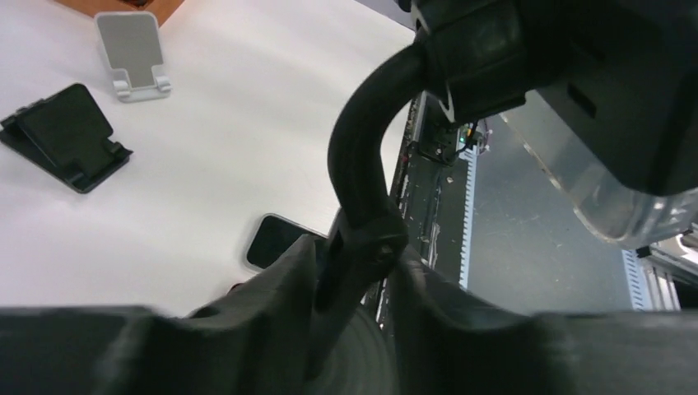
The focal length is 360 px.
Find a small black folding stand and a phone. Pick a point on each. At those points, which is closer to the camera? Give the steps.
Small black folding stand: at (57, 131), depth ≈ 34.6 cm
Phone: at (280, 232), depth ≈ 44.8 cm
Comparison: 34.6 < 44.8
Closer: small black folding stand
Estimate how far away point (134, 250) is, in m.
0.390
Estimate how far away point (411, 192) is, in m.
0.564
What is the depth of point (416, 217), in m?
0.545
